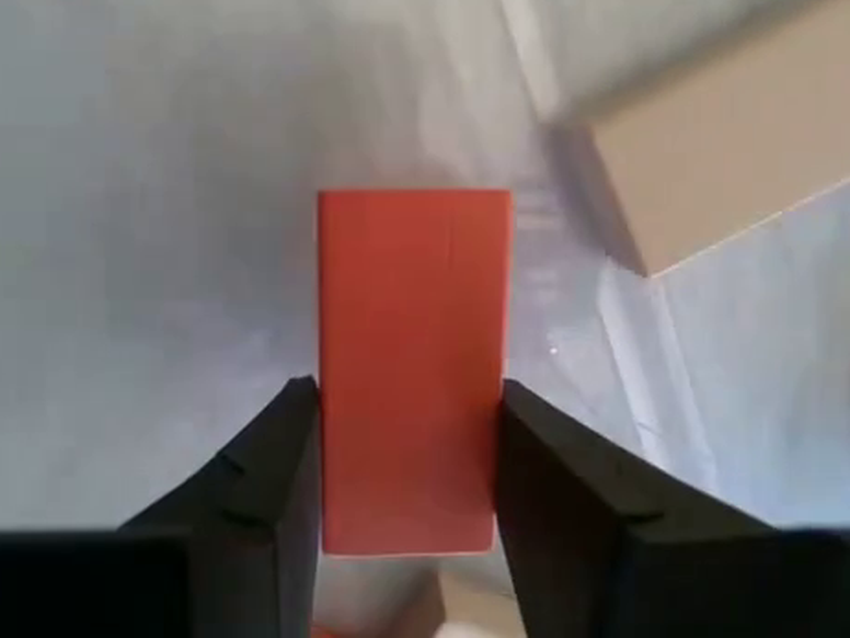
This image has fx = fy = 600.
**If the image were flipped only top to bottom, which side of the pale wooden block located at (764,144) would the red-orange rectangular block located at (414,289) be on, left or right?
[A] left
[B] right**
[A] left

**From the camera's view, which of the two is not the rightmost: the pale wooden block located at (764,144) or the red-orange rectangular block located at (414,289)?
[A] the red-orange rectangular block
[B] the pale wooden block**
[A] the red-orange rectangular block

